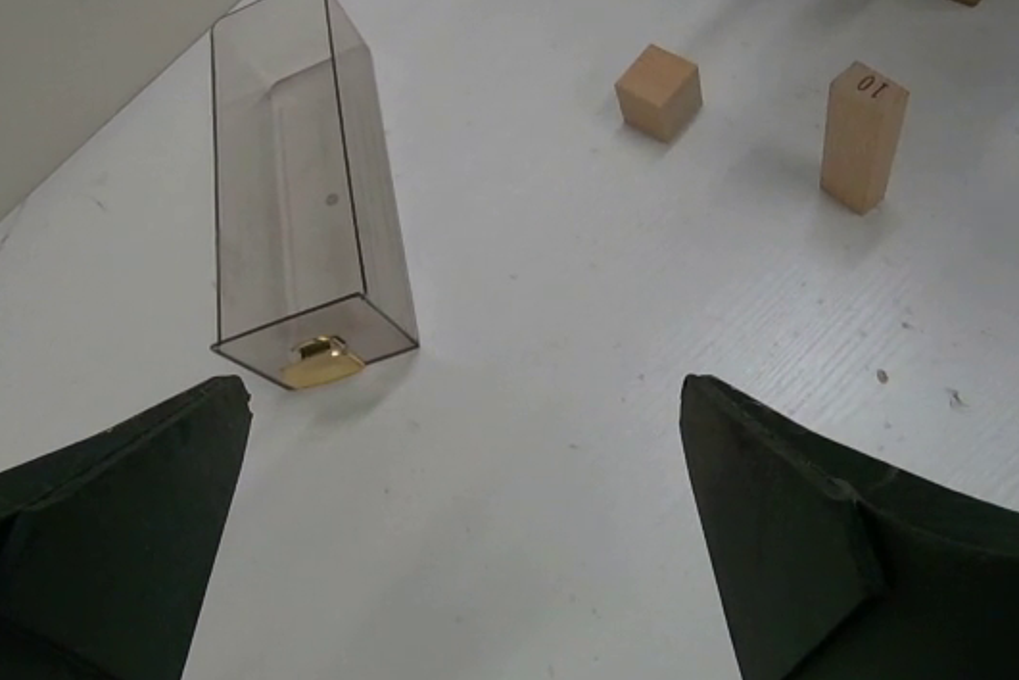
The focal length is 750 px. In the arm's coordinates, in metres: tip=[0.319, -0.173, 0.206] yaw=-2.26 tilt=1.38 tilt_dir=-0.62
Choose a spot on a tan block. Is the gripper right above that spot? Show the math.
Tan block: pixel (659, 89)
Spot straight below the gripper: (632, 551)
Gap right in the picture ≈ 0.039 m
Gap up in the picture ≈ 0.208 m
Picture right, in the arm's axes = (cos(yaw), sin(yaw)) = (cos(-2.26), sin(-2.26)) = (-0.636, -0.772)
Picture up, in the arm's axes = (-sin(yaw), cos(yaw)) = (0.772, -0.636)
Move = gap right × picture right + gap up × picture up = 0.039 × (-0.636, -0.772) + 0.208 × (0.772, -0.636) = (0.136, -0.162) m
New position = tip + move = (0.319, -0.173) + (0.136, -0.162) = (0.455, -0.335) m
Distance to move = √(0.136² + (-0.162)²) = 0.212 m
Lined up (within 0.02 m)? 0.212 ≥ 0.02, so no
